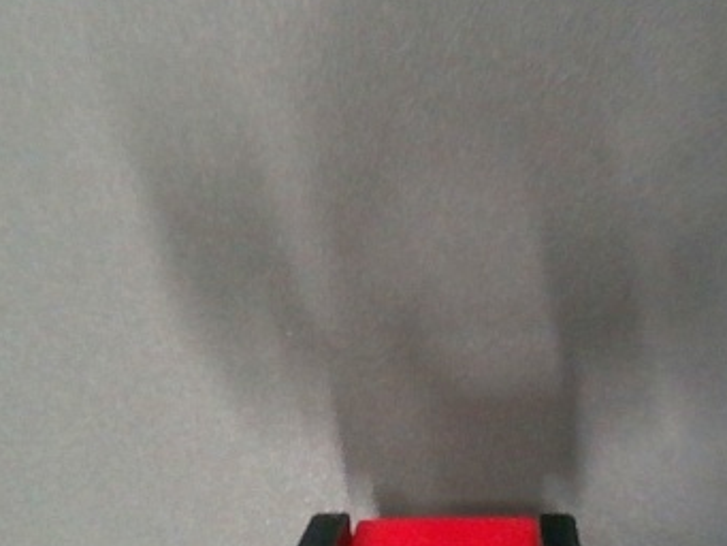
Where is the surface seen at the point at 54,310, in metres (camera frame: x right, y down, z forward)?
(-0.063, 0.008, 0.180)

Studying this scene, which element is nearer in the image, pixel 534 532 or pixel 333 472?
pixel 534 532

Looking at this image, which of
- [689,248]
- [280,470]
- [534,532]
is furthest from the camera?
[280,470]

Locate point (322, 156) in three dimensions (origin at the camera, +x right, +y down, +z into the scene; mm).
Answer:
(-8, -23, 166)

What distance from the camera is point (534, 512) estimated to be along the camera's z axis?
17.5 cm

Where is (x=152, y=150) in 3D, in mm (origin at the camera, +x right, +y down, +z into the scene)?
(-41, -24, 170)

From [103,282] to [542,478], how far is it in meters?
0.100

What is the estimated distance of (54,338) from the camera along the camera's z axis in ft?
0.593

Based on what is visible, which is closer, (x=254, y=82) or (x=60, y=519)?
(x=254, y=82)

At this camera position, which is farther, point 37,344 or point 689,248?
point 37,344

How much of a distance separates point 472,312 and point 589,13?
2.48 inches

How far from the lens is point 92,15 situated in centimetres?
16.7

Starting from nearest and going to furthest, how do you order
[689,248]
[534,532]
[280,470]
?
[534,532], [689,248], [280,470]

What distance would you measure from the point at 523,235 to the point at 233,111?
0.204 feet

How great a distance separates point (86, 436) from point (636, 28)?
0.462 ft

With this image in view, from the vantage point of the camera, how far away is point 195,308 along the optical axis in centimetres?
17.6

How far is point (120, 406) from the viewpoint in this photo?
182 millimetres

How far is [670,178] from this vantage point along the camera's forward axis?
15.8 cm

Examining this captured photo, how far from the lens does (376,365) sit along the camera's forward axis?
173 millimetres

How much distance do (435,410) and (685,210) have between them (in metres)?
0.066

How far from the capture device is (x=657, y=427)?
168mm

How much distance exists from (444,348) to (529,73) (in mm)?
58

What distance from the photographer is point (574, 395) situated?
0.169m
